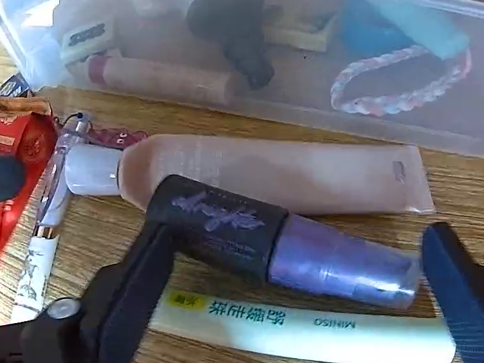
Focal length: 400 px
Question: How wide is the purple bottle from the gripper's point of view (centimeters)? Tell me briefly.
Answer: Somewhere near 2.1 cm.

Question: For this image, determine the depth of the pale tube. Report lengths in centimeters. Tell me briefly.
Answer: Approximately 10.8 cm.

Question: How far back from the lens is the bin (centimeters)? Tell me briefly.
Answer: About 12.5 cm.

Question: Could you estimate how far the purple bottle is from the camera (centimeters)? Tell me briefly.
Answer: Estimated at 11.3 cm.

